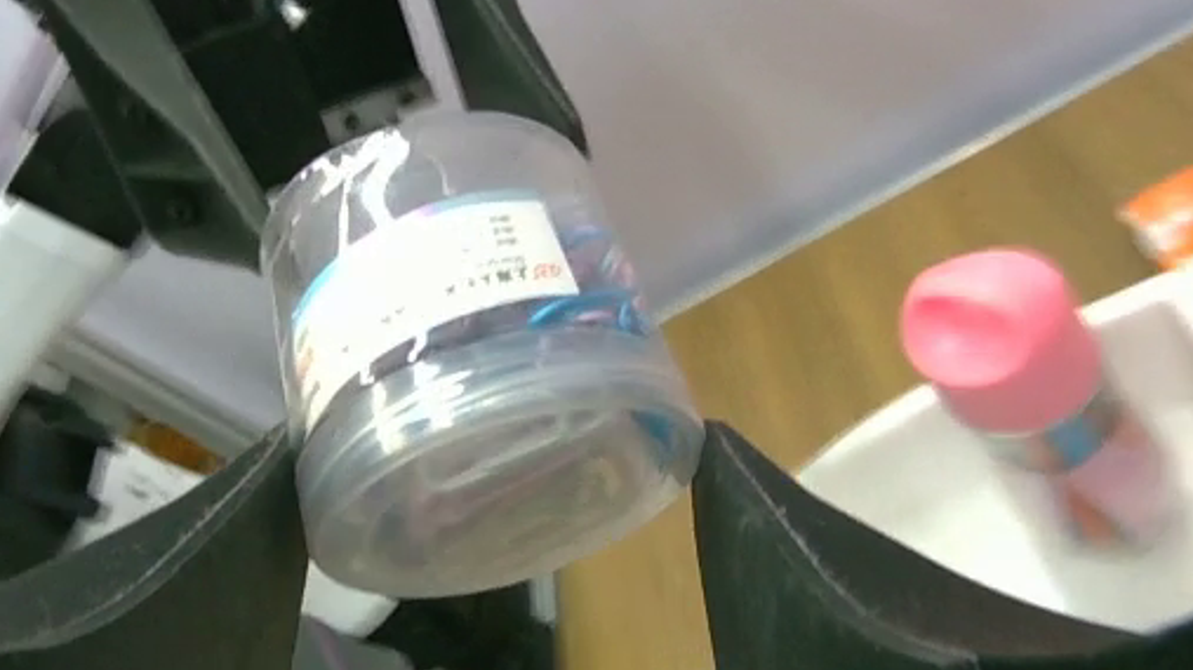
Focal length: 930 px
If someone accidentally deleted half the image and the pink-capped tube survived, which half went, right or left?
Left.
Splitting the image down the middle, would the right piece hold more or less of the pink-capped tube than the left piece?
More.
